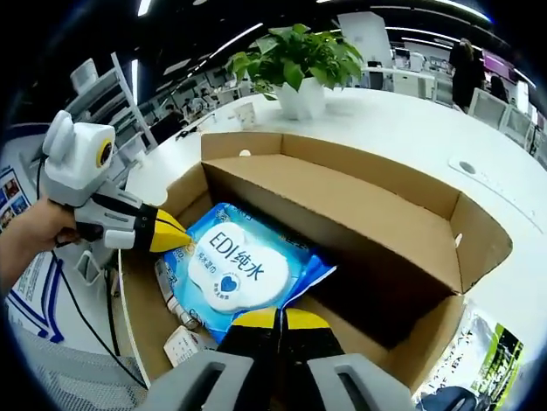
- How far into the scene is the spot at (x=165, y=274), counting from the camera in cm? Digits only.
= 18.6
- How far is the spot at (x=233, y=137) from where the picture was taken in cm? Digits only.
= 26.1
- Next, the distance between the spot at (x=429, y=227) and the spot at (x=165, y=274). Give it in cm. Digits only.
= 27.9
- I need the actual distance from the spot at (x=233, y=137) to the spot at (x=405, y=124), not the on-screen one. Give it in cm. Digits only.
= 42.9
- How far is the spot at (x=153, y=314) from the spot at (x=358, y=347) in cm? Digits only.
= 18.5
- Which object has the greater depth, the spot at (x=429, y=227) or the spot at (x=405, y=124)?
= spot at (x=405, y=124)
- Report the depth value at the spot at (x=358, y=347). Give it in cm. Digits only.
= 10.5
